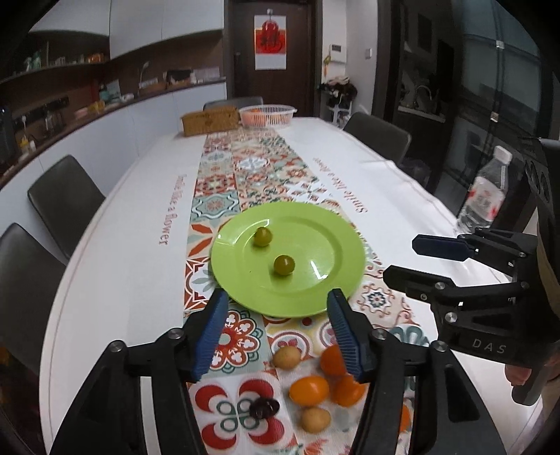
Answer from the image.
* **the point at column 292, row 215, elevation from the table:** 1.5 cm
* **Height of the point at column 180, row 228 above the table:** 0.0 cm
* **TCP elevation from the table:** 12.1 cm
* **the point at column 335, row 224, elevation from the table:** 1.8 cm
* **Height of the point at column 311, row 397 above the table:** 2.3 cm
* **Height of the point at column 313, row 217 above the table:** 1.6 cm
